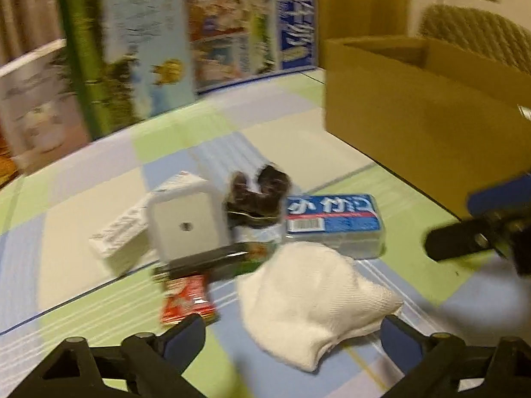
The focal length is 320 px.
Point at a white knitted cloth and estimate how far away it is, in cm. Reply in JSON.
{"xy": [307, 300], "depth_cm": 19.1}
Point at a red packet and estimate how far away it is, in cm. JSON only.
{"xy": [186, 294], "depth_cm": 22.7}
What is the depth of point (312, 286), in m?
0.19
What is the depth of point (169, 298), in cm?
22.5
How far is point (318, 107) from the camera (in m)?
0.49
